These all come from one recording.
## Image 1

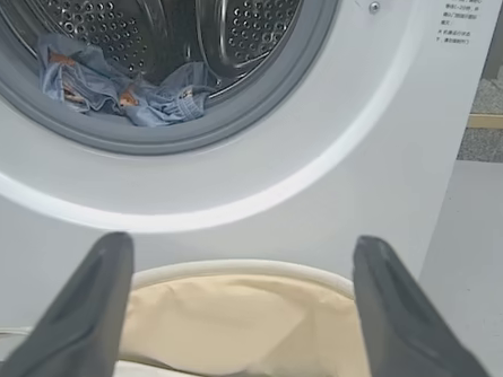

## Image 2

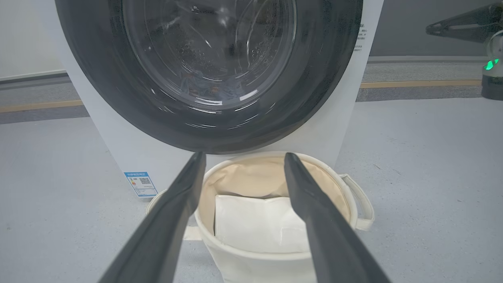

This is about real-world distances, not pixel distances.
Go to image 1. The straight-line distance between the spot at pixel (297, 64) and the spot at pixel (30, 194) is 30 cm.
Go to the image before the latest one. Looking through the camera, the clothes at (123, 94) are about 59 cm away.
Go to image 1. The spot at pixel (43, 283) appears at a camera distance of 62 cm.
